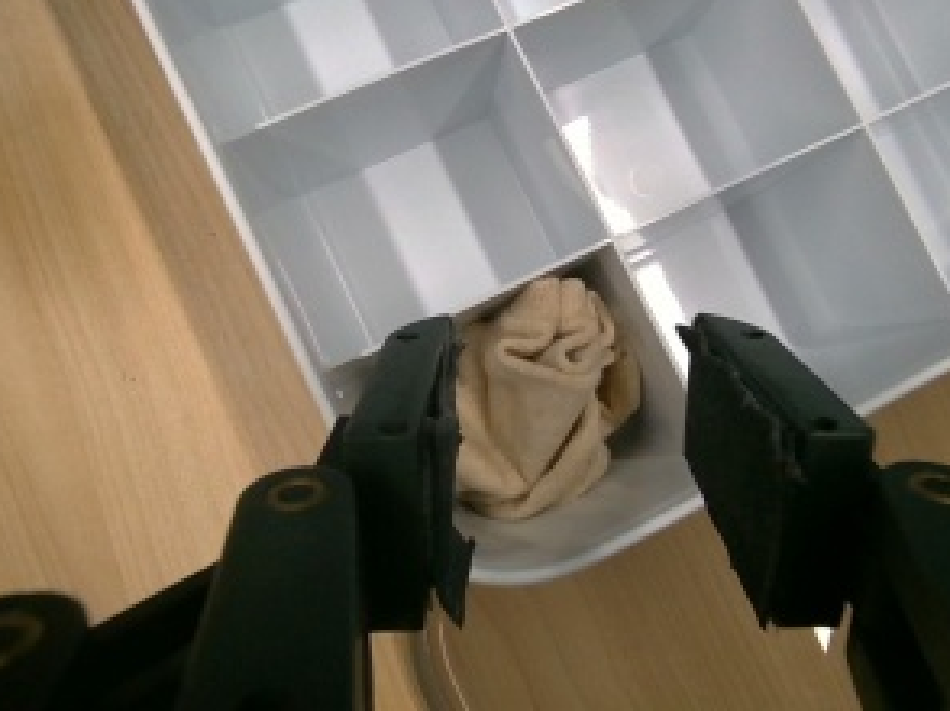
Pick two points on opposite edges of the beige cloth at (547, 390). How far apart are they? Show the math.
Real size ≈ 5.8 cm
Edge pixels: (547, 279), (547, 505)
Size in the image = 505 - 279 = 226 px
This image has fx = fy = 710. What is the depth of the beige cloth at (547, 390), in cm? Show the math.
Distance = focal length * real size / size in the image = 710 * 5.8 / 226 = 18.2 cm
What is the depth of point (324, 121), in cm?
18.2
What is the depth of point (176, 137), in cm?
22.7
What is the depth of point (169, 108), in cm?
22.8
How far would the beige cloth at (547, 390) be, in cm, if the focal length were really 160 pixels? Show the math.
Distance = focal length * real size / size in the image = 160 * 5.8 / 226 = 4.1 cm
